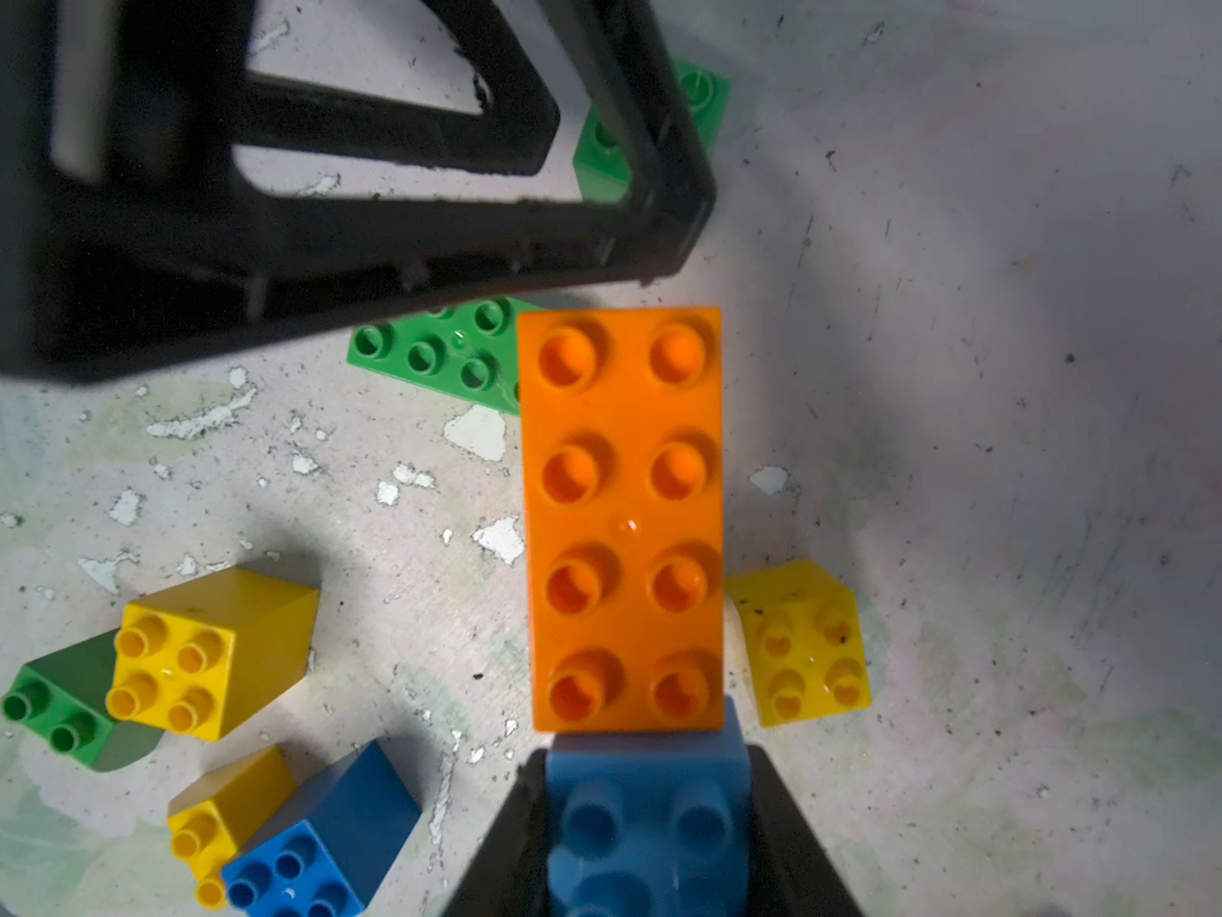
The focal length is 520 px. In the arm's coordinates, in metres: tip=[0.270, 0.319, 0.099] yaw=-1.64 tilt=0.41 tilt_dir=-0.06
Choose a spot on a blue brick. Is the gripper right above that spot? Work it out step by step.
Blue brick: at (650, 794)
Going straight down, the gripper lands at: (637, 770)
Offset right in the picture ≈ 0.003 m
Offset up in the picture ≈ 0.006 m (measured parallel to the ground, though from here the point appears below the landing spot)
Picture right, in the arm's axes = (cos(yaw), sin(yaw)) = (cos(-1.64), sin(-1.64)) = (-0.069, -0.998)
Picture up, in the arm's axes = (-sin(yaw), cos(yaw)) = (0.998, -0.069)
Move = offset right × picture right + offset up × picture up = 0.003 × (-0.069, -0.998) + 0.006 × (0.998, -0.069) = (0.006, -0.003) m
Target = tip + move = (0.270, 0.319) + (0.006, -0.003) = (0.276, 0.316) m
Length of the move = √(0.006² + (-0.003)²) = 0.007 m
Lined up (within 0.02 m)? 0.007 < 0.02, so yes
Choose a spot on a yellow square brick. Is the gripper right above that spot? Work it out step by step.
Yellow square brick: at (792, 603)
Going straight down, the gripper lands at: (637, 770)
Offset right in the picture ≈ 0.043 m
Offset up in the picture ≈ 0.014 m
Picture right, in the arm's axes = (cos(yaw), sin(yaw)) = (cos(-1.64), sin(-1.64)) = (-0.069, -0.998)
Picture up, in the arm's axes = (-sin(yaw), cos(yaw)) = (0.998, -0.069)
Move = offset right × picture right + offset up × picture up = 0.043 × (-0.069, -0.998) + 0.014 × (0.998, -0.069) = (0.011, -0.044) m
Target = tip + move = (0.270, 0.319) + (0.011, -0.044) = (0.281, 0.275) m
Length of the move = √(0.011² + (-0.044)²) = 0.045 m
Lined up (within 0.02 m)? 0.045 ≥ 0.02, so no
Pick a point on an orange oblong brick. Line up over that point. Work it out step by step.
Orange oblong brick: at (619, 374)
Going straight down, the gripper lands at: (637, 770)
Offset right in the picture ≈ -0.003 m
Offset up in the picture ≈ 0.066 m
Picture right, in the arm's axes = (cos(yaw), sin(yaw)) = (cos(-1.64), sin(-1.64)) = (-0.069, -0.998)
Picture up, in the arm's axes = (-sin(yaw), cos(yaw)) = (0.998, -0.069)
Move = offset right × picture right + offset up × picture up = -0.003 × (-0.069, -0.998) + 0.066 × (0.998, -0.069) = (0.066, -0.002) m
Target = tip + move = (0.270, 0.319) + (0.066, -0.002) = (0.336, 0.317) m
Length of the move = √(0.066² + (-0.002)²) = 0.066 m
Already lined up (within 0.02 m)? 0.066 ≥ 0.02, so no
